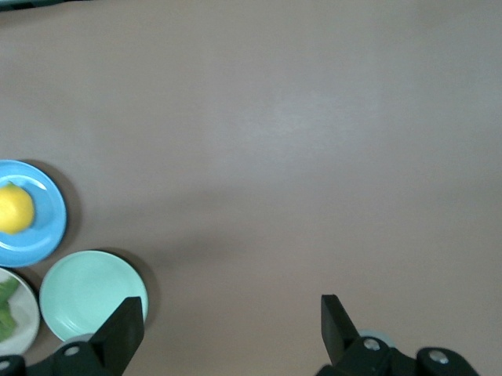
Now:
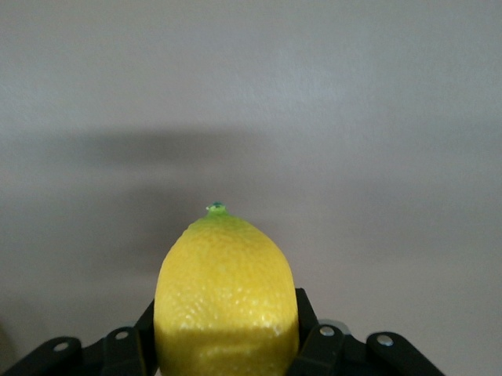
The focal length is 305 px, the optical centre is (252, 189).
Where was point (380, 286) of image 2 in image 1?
[350, 218]
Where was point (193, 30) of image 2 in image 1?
[238, 104]
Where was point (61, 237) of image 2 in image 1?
[182, 212]
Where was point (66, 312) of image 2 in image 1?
[185, 254]
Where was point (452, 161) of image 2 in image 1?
[373, 146]
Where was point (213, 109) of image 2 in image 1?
[251, 138]
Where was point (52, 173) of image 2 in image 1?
[177, 179]
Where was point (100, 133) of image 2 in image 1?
[199, 156]
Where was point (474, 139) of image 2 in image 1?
[381, 134]
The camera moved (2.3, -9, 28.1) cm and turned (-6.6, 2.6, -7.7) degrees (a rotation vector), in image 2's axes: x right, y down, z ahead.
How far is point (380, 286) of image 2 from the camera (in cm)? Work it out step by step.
Same point in image 1: (350, 218)
Lens distortion: small
Without the rotation = (350, 218) rotated by (6.6, -2.6, 7.7) degrees = (332, 194)
Shift in y = 194 - 286 = -92 px
Pixels from centre = 194 - 189 = 5 px
Depth = (focal length * move down - pixels from centre * move ahead) / shift = (305 * (-9) - 5 * 28.1) / (-92) = (-2745 - 140.5) / (-92) = -2885.5 / (-92) = 31.4 cm
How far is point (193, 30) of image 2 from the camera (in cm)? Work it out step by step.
Same point in image 1: (238, 104)
Lens distortion: small
Without the rotation = (238, 104) rotated by (6.6, -2.6, 7.7) degrees = (238, 62)
Shift in x = 238 - 193 = 45 px
Pixels from centre = 238 - 252 = -14 px
Depth = (focal length * move right - pixels from centre * move ahead) / shift = (305 * 2.3 - (-14) * 28.1) / 45 = (701.5 - (-393.4)) / 45 = 1094.9 / 45 = 24.3 cm
